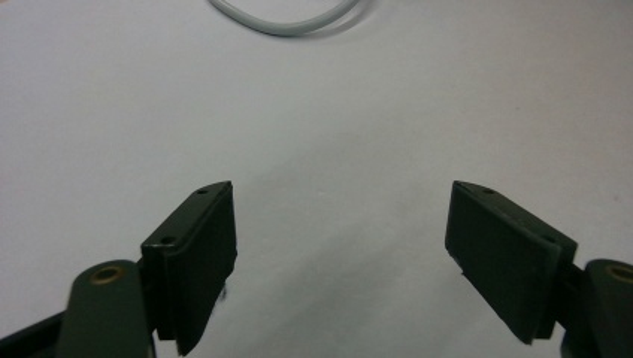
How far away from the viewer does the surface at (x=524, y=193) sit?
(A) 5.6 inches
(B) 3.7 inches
A
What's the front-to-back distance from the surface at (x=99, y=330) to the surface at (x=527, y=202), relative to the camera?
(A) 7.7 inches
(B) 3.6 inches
B
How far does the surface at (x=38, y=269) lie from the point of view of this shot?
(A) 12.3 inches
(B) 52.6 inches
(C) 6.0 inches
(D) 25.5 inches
C
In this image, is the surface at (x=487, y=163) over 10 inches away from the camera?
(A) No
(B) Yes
A
